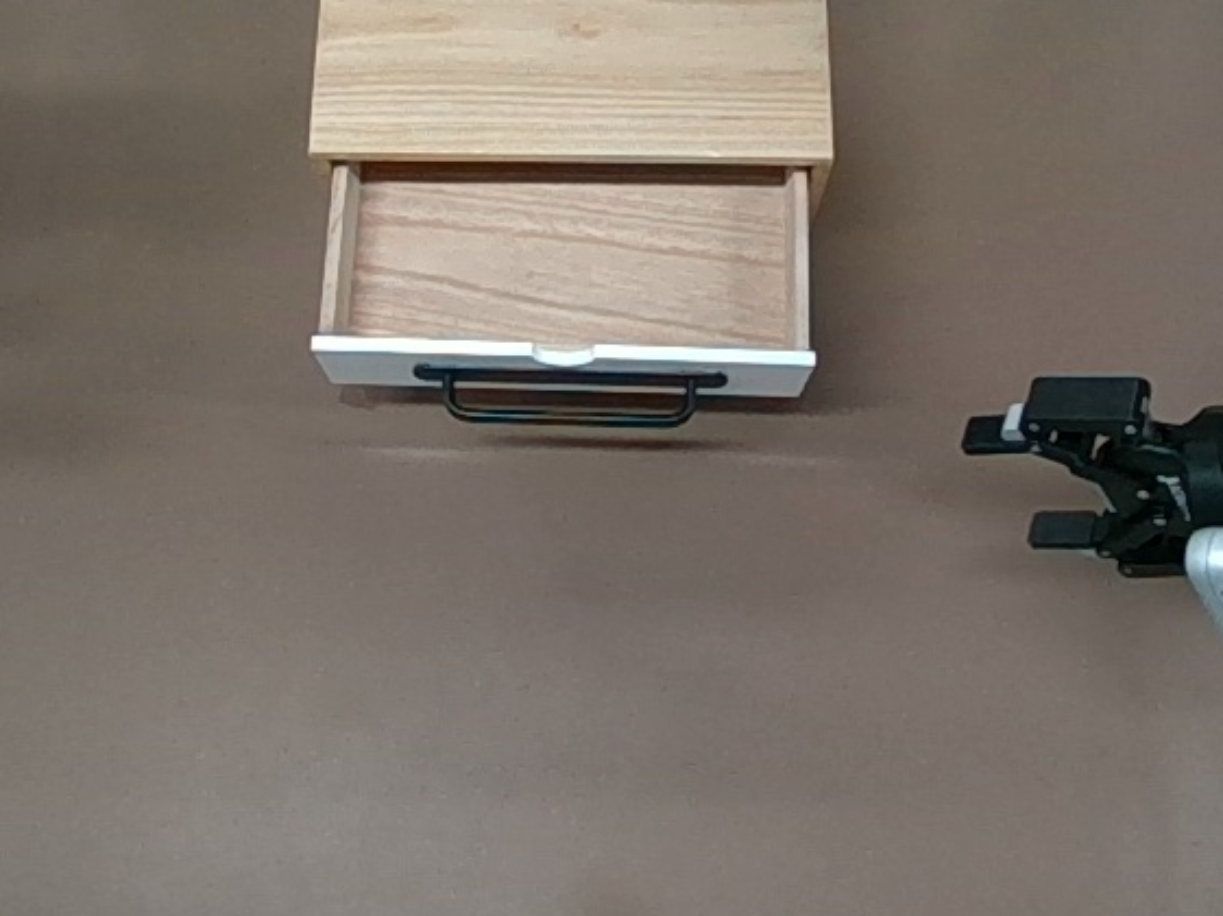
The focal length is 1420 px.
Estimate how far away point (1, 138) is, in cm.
118.6
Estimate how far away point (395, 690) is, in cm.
103.6
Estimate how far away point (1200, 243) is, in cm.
114.8
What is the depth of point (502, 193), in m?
1.023
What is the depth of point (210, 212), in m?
1.163
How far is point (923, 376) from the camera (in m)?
1.115
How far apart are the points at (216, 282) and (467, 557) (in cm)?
30.4
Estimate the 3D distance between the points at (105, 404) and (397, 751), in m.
0.353
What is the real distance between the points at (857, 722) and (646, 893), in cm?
19.3
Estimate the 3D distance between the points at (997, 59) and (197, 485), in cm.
74.4
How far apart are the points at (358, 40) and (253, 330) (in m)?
0.276
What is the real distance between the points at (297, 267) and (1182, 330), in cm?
70.6
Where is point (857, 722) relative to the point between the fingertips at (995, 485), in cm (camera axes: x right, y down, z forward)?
-3.0, 19.2, 23.4
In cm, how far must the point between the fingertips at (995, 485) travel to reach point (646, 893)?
40.4
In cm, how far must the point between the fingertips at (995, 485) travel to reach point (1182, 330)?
42.1
